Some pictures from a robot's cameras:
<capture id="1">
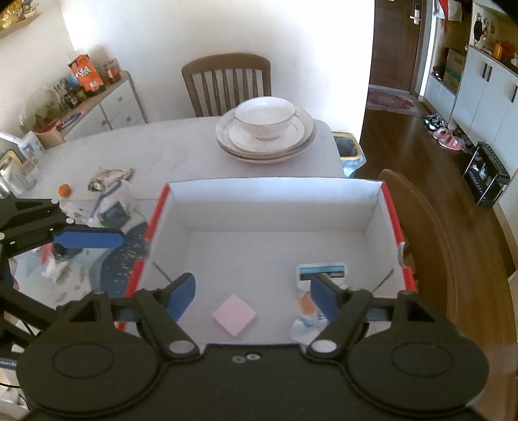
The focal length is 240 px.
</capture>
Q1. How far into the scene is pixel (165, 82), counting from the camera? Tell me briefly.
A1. About 1.102 metres.

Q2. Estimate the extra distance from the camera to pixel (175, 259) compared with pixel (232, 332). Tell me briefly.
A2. About 0.044 metres further away.

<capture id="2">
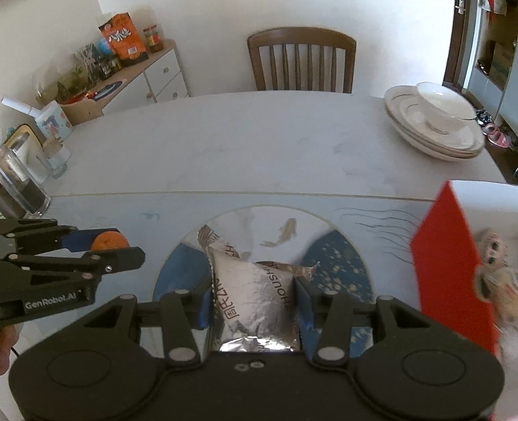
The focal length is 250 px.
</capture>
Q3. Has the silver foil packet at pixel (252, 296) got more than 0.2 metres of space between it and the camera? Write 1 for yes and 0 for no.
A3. 0

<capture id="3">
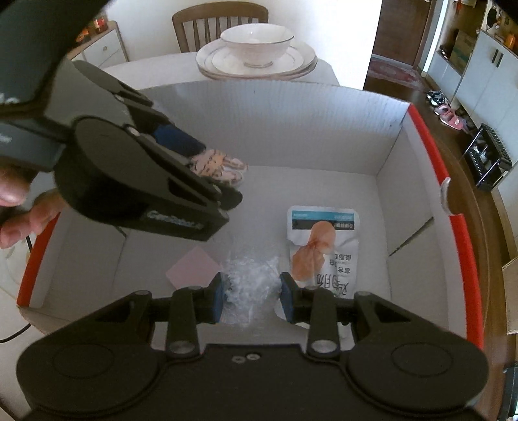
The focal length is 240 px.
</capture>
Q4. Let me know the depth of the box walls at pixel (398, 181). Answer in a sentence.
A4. I'd estimate 0.197 metres.

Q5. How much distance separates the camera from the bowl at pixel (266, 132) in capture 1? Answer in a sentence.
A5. The bowl at pixel (266, 132) in capture 1 sits about 0.419 metres away.

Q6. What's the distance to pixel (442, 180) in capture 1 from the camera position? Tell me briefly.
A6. Close to 1.363 metres.

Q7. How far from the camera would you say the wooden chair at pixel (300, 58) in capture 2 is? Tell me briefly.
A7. Roughly 0.950 metres.

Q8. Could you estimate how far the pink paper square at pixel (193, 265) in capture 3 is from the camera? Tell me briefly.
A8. Looks like 0.203 metres.

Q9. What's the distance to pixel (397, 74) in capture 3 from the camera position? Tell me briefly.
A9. Estimated at 1.801 metres.

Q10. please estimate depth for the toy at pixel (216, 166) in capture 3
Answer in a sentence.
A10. The depth is 0.178 metres.

